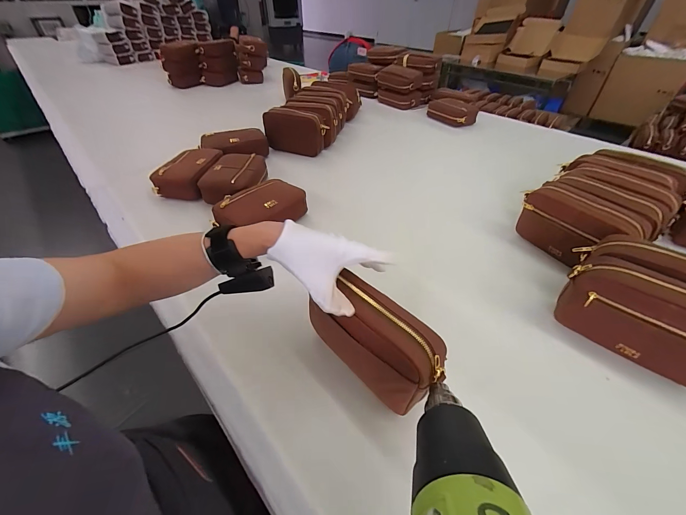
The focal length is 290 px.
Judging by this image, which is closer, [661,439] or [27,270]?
[27,270]

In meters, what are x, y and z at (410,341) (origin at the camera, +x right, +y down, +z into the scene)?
(0.075, 0.093, 0.324)

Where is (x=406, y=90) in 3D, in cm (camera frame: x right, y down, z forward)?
(26.4, -70.0, 122.0)

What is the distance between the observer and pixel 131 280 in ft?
1.12

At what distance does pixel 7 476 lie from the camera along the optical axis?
0.17 metres

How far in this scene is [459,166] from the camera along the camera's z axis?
0.91 meters

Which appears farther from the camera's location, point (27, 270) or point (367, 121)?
point (367, 121)

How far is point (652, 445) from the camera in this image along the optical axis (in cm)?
36.3

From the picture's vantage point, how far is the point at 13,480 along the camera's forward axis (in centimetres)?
17.1

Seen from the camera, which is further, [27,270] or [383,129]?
[383,129]

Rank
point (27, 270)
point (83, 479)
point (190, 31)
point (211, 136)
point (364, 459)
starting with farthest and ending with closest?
point (190, 31)
point (211, 136)
point (364, 459)
point (27, 270)
point (83, 479)

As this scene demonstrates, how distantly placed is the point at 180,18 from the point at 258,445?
8.329 feet

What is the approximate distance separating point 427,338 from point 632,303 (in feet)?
0.96

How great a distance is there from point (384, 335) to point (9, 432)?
298mm

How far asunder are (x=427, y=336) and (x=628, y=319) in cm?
29.7

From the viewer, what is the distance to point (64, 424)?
8.63 inches

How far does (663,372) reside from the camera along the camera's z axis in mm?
399

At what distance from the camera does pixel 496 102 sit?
64.08 inches

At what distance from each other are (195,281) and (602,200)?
681 mm

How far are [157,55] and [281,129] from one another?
1656mm

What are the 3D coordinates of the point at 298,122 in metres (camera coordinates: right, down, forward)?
(-0.133, -0.403, 0.869)

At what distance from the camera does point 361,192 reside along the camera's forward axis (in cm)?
85.8

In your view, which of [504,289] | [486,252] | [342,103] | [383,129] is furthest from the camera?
[383,129]
